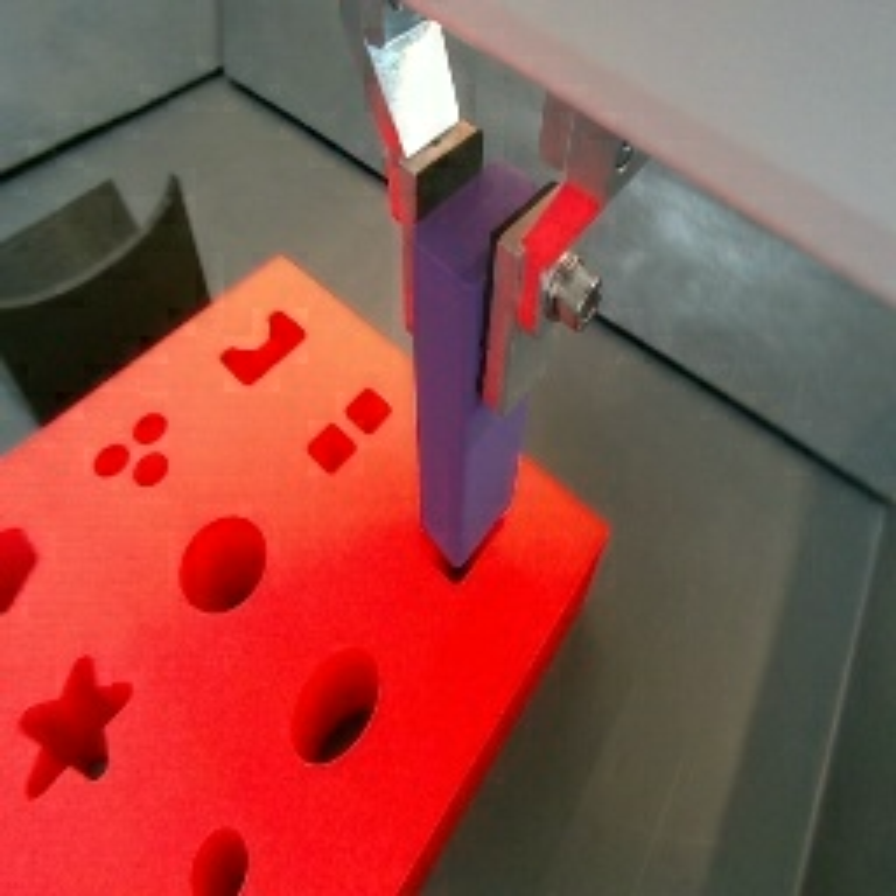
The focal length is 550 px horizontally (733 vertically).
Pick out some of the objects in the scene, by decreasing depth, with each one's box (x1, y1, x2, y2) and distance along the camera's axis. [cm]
- dark gray curved block: [0, 178, 206, 424], 30.4 cm
- red shape sorter box: [0, 259, 606, 896], 20.9 cm

